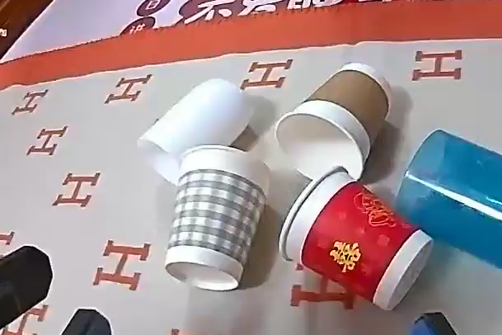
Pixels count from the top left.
Imagine a barrier running down the right edge of the frame. Which would be nearer to it sideways, the red paper cup at pixel (340, 229) or the blue plastic cup at pixel (477, 200)? The blue plastic cup.
If things can only be pushed leftward in the camera's view, which of the red paper cup at pixel (340, 229) or the blue plastic cup at pixel (477, 200) should be pushed to widen the gap between them? The red paper cup.
Would a line sliding down from the top of the photo reach the brown paper cup at pixel (335, 125) before the red paper cup at pixel (340, 229)? Yes.
In pixel coordinates with the origin at the top-left and y increasing downward, which has the smaller y value: the white cup at pixel (212, 115) or the blue plastic cup at pixel (477, 200)? The white cup.
Suppose the image is cut in two down the middle and only the right piece is saved. Is the brown paper cup at pixel (335, 125) in the saved piece? Yes.
